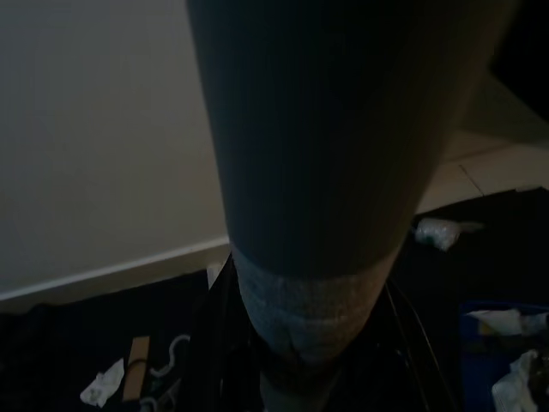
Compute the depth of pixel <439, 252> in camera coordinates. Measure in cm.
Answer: 87.5 cm from the camera.
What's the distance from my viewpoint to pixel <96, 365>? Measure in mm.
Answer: Maybe 834 mm.
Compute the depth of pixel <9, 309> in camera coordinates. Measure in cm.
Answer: About 93.4 cm from the camera.
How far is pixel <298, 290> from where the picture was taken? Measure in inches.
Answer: Pixel <298, 290> sits about 2.2 in away.
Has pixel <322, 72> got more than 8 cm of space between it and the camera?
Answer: No.
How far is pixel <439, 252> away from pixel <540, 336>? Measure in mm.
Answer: roughly 311 mm
